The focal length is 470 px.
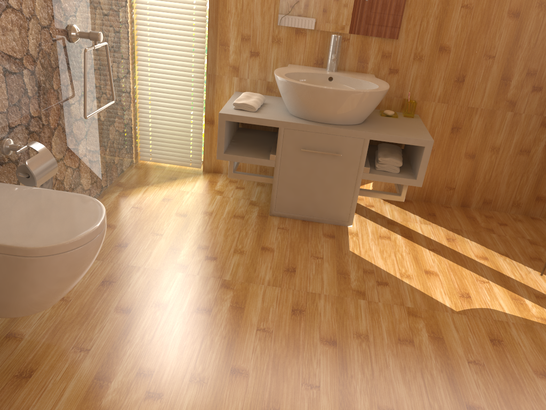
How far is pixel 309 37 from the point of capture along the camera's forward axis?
2763 mm

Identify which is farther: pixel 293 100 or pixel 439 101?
pixel 439 101

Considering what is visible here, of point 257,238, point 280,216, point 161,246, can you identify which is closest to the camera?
point 161,246

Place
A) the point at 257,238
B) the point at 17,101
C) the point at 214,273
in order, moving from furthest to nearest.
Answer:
the point at 257,238 > the point at 214,273 > the point at 17,101

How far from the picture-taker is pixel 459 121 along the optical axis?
9.46ft

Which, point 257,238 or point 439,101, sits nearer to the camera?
point 257,238

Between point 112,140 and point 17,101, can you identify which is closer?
point 17,101

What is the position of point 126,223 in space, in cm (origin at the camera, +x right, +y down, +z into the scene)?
(-78, 10, 251)

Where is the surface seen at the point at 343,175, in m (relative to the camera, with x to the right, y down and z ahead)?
(0.39, -0.16, 2.59)

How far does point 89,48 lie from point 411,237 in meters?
1.92

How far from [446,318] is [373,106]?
3.71 feet

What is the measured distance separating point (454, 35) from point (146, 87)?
1.88 m

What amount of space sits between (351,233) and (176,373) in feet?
4.42

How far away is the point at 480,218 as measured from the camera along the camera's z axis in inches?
118

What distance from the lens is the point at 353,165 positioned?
256 cm

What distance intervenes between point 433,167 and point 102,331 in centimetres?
220

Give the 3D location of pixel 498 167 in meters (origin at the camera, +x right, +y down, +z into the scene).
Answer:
(1.42, -0.23, 2.98)

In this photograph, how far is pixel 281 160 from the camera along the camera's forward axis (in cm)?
259

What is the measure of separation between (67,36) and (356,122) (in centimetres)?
147

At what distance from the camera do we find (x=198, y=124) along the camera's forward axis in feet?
10.1

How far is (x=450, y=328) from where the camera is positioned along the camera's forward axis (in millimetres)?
2015

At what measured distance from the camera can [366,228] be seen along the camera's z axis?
273 centimetres

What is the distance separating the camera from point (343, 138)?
250 centimetres
